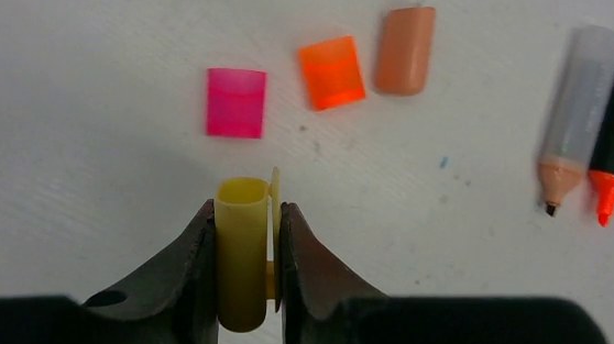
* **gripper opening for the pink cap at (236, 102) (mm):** 26
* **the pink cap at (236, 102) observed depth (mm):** 190
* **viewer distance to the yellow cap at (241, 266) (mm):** 112
